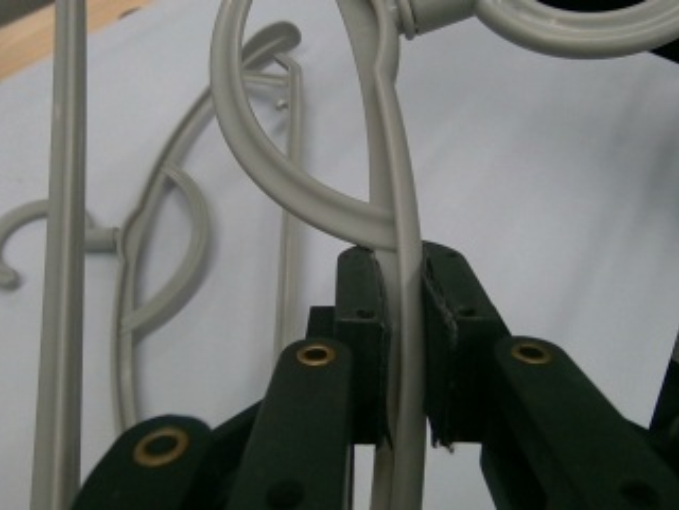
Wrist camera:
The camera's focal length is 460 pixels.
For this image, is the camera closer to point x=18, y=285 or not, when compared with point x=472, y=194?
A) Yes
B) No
A
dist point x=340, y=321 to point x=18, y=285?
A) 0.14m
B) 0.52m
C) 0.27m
C
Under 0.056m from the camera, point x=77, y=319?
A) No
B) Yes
A
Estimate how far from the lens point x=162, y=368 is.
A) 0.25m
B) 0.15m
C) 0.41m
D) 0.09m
A
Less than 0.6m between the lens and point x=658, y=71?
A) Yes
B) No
A
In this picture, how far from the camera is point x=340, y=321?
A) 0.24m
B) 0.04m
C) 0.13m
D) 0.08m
D
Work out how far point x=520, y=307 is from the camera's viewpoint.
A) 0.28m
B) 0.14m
A
